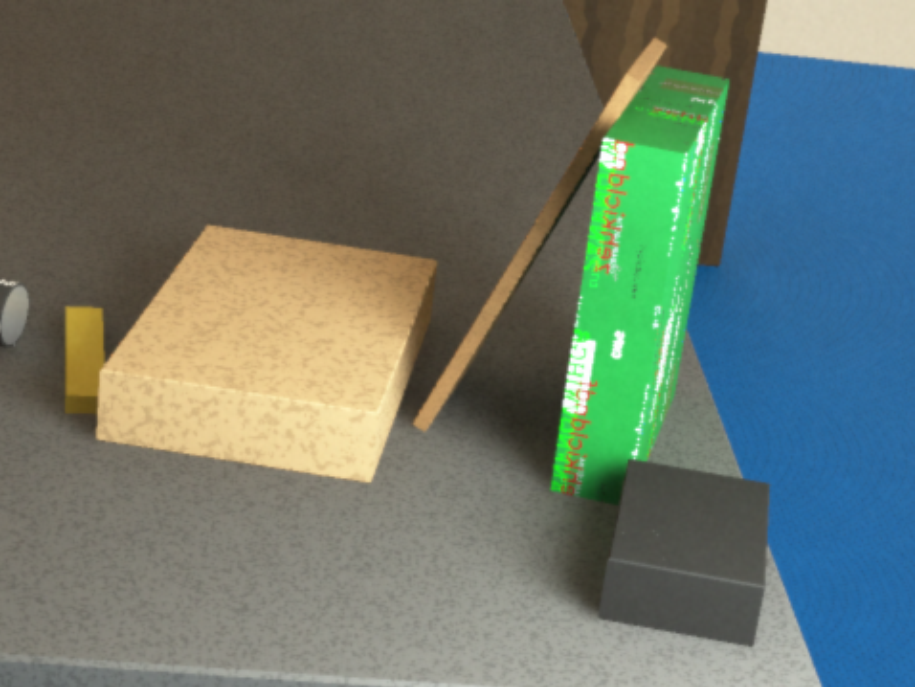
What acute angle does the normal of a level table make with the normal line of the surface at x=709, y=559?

0°

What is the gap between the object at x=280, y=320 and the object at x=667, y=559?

11.3cm

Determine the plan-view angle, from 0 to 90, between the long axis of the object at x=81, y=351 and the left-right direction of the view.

80°

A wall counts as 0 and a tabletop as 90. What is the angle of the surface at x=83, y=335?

90°

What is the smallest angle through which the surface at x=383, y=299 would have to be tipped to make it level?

0°

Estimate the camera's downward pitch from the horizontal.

23°

